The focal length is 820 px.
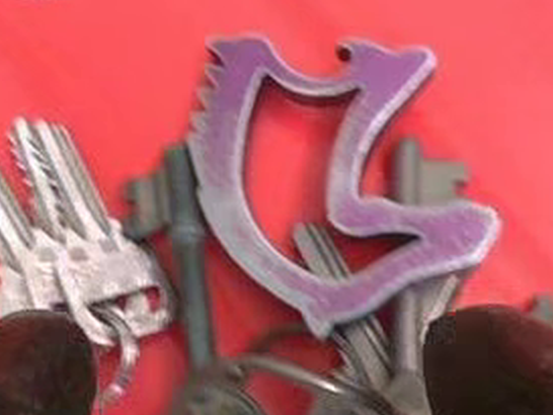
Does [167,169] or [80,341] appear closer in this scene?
[80,341]

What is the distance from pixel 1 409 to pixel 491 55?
0.380 feet

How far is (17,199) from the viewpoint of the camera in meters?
0.148

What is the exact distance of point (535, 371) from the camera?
79 mm

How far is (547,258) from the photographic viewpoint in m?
0.144

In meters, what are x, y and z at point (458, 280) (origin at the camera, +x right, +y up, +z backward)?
(0.031, -0.013, -0.141)

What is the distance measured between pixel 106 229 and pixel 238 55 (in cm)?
4.0

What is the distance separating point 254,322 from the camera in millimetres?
143

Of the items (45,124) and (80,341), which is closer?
(80,341)

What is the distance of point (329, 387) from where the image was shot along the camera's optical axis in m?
0.131

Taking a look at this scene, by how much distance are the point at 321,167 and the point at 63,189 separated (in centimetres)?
4.7

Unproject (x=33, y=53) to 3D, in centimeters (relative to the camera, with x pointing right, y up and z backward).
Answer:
(-4.6, 2.9, -15.6)

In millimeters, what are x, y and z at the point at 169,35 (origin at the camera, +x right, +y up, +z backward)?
(-20, 32, -157)

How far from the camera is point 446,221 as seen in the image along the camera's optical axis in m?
0.142

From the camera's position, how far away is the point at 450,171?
0.148 meters

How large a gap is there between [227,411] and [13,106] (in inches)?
2.75

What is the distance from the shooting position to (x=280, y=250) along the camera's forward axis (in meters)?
0.146

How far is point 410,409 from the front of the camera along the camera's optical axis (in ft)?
0.421

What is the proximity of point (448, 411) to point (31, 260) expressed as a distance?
0.076 m
